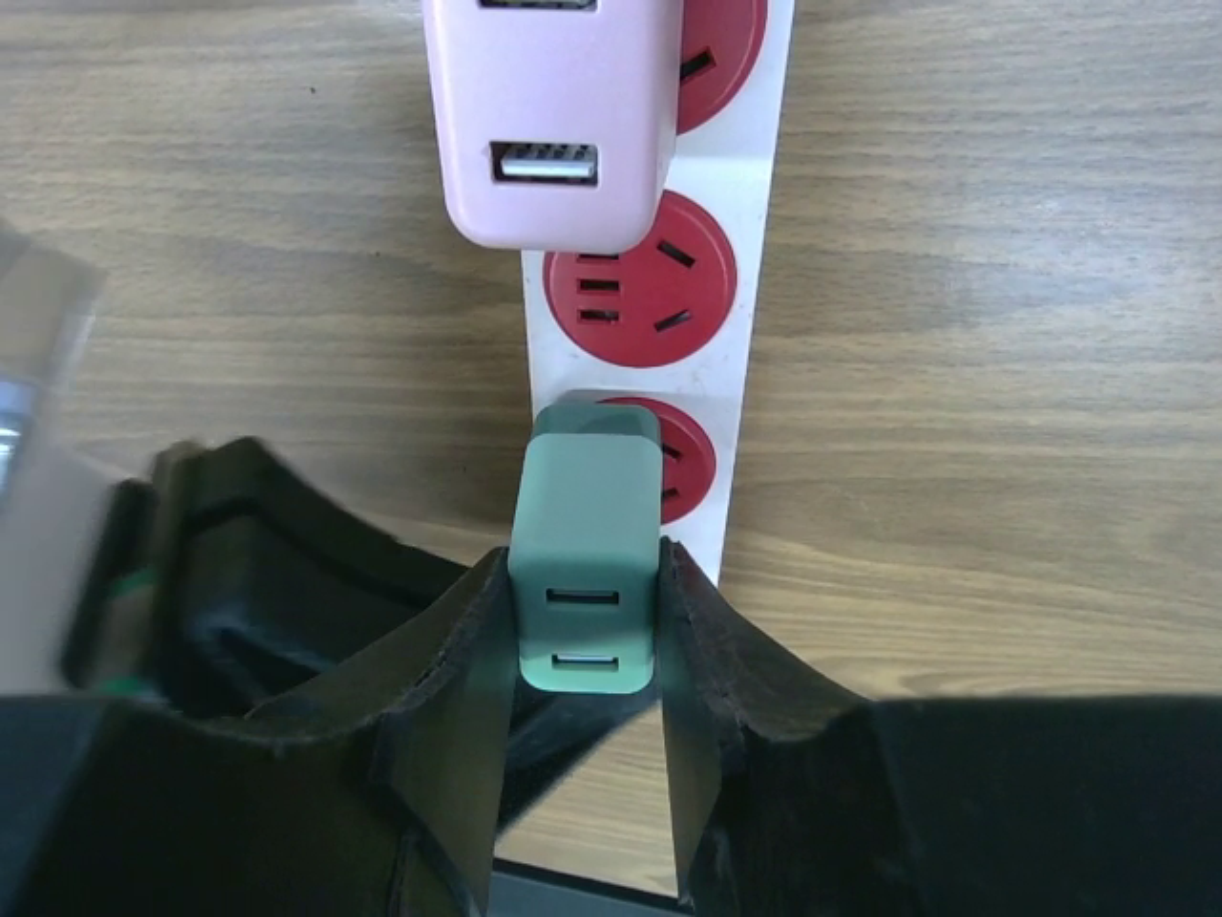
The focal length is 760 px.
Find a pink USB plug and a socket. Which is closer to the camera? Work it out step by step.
Pink USB plug: pixel (554, 90), depth ≈ 8.3 cm
Socket: pixel (642, 306), depth ≈ 14.4 cm
Depths: 8.3 < 14.4
Closer to the camera: pink USB plug
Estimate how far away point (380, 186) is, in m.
0.18
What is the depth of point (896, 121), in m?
0.15
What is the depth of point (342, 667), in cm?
8.8
